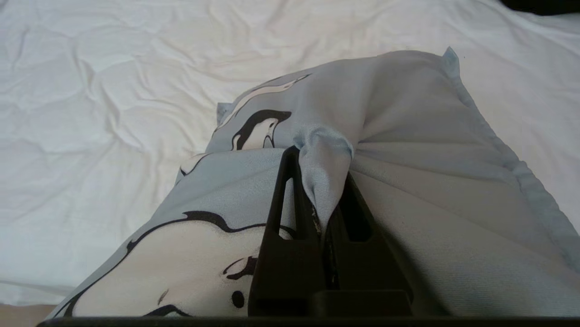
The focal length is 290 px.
Operator: Distance of the spot at (20,160) from the lens?
Robot: Roughly 73.2 cm
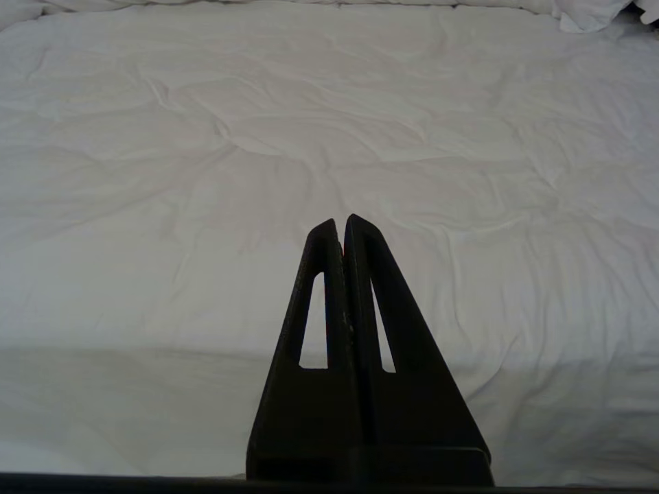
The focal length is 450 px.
Operator: Distance of the white sheet seen at (136,206) from the lens?
Robot: Roughly 54.2 cm
